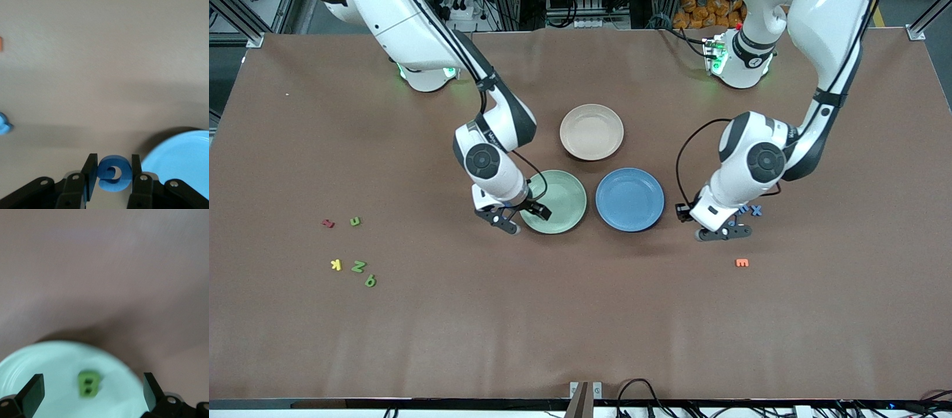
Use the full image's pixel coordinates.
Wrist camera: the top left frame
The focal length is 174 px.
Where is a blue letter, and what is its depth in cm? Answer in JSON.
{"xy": [113, 173], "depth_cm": 15.1}
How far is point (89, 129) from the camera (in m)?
0.260
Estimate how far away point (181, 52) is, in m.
0.253
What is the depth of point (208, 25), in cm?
24.9
